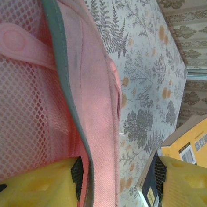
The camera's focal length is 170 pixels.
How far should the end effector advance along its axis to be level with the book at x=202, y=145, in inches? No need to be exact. 6
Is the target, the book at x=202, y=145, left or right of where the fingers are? right
